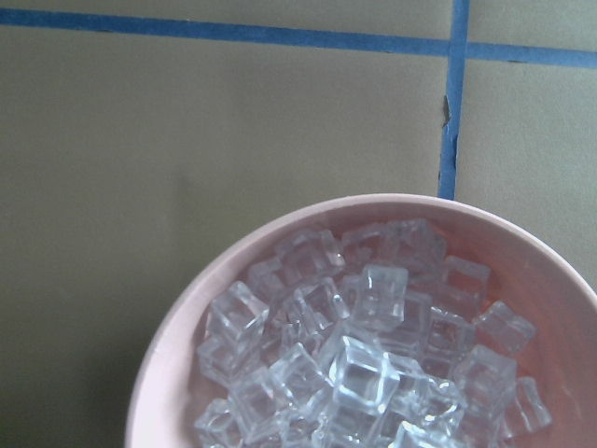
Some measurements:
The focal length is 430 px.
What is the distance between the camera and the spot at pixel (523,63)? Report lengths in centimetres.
about 26.2 centimetres
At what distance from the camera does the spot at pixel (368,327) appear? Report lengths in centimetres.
about 20.0 centimetres
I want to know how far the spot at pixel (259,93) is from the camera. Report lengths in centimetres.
about 26.1 centimetres
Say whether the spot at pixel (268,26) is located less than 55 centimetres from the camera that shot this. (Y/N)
Y
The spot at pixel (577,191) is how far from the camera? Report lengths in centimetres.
about 26.4 centimetres
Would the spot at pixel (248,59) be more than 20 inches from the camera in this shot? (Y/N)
N
